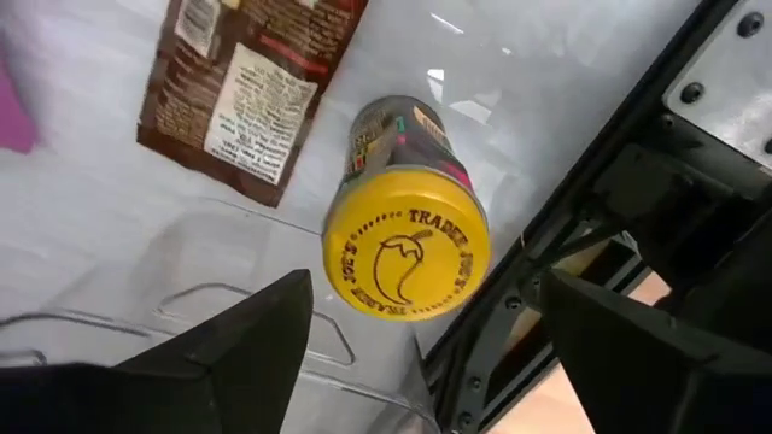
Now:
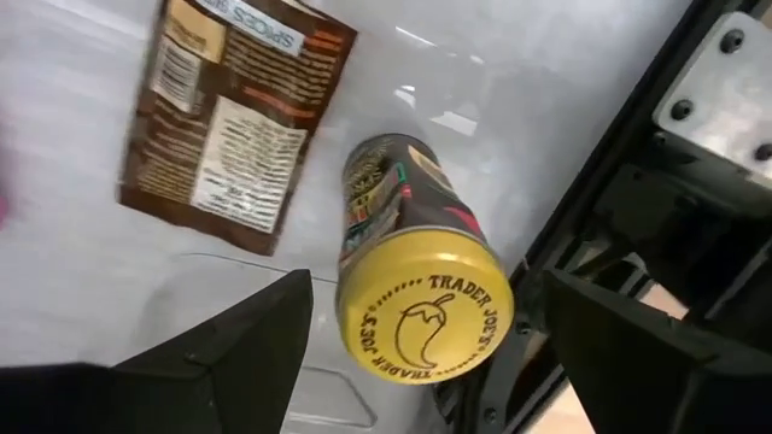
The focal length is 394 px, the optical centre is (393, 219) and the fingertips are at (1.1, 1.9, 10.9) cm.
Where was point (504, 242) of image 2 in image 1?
[504, 219]
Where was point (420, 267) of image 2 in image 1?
[401, 200]
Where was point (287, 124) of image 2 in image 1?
[299, 76]
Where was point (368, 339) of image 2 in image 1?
[348, 268]
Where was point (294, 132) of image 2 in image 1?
[305, 84]
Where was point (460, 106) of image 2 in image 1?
[478, 93]
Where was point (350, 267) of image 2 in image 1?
[338, 199]
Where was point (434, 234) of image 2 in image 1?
[420, 174]
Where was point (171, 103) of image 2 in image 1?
[191, 46]
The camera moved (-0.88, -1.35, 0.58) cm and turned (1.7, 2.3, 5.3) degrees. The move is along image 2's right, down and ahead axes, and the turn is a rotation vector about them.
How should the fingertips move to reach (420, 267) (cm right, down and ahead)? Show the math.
In image 1: (401, 200)
Lens distortion: small
Without the rotation = (401, 200) rotated by (-1.7, -2.3, -5.3) degrees = (384, 212)
Shift in y = 212 − 267 = -55 px
Pixels from centre = 212 − 219 = -7 px
Depth = (focal length × move down − pixels from centre × move ahead) / shift = (394 × (-1.35) − (-7) × 0.58) / (-55) = (-531.9 − (-4.06)) / (-55) = -527.84 / (-55) = 9.6 cm
Right of the camera = (x − centre x) × depth / focal length = (420 − 393) × 9.6 / 394 = 0.7 cm
Down from the camera = (y − centre y) × depth / focal length = (267 − 219) × 9.6 / 394 = 1.2 cm
From the fingertips = (right, down, depth) − fingertips = (0.7, 1.2, 9.6) − (1.1, 1.9, 10.9) = (-0.4, -0.7, -1.3) cm
Is that point where the fingertips would close? maybe
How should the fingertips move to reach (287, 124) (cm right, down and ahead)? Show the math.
In image 1: (299, 76)
Lens distortion: small
Without the rotation = (299, 76) rotated by (-1.7, -2.3, -5.3) degrees = (271, 98)
Shift in y = 98 − 124 = -26 px
Pixels from centre = 98 − 219 = -121 px
Depth = (focal length × move down − pixels from centre × move ahead) / shift = (394 × (-1.35) − (-121) × 0.58) / (-26) = (-531.9 − (-70.18)) / (-26) = -461.72 / (-26) = 17.8 cm
Right of the camera = (x − centre x) × depth / focal length = (287 − 393) × 17.8 / 394 = -4.8 cm
Down from the camera = (y − centre y) × depth / focal length = (124 − 219) × 17.8 / 394 = -4.3 cm
From the fingertips = (right, down, depth) − fingertips = (-4.8, -4.3, 17.8) − (1.1, 1.9, 10.9) = (-5.9, -6.2, 6.9) cm
Is that point where the fingertips would close? no
